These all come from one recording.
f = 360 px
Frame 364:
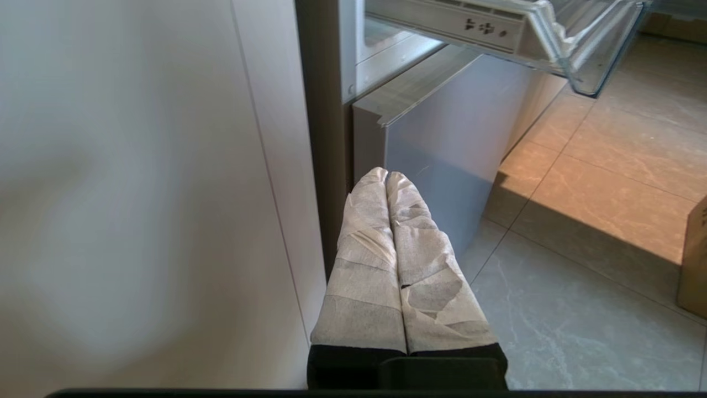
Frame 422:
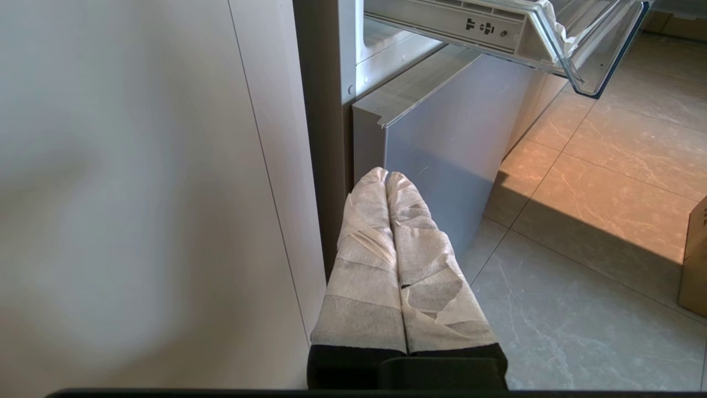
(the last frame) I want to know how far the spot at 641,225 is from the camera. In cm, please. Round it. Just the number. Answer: 129
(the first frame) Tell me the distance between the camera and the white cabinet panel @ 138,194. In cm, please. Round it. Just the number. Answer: 26
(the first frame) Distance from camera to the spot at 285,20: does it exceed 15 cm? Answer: yep
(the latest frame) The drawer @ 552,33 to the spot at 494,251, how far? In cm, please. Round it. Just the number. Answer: 101
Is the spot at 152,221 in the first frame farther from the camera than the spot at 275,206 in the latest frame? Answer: nope
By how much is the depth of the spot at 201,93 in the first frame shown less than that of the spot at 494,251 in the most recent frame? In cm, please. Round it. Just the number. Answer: 95
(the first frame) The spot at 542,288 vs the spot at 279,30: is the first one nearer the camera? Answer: nope
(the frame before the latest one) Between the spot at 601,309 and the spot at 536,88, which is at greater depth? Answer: spot at 536,88
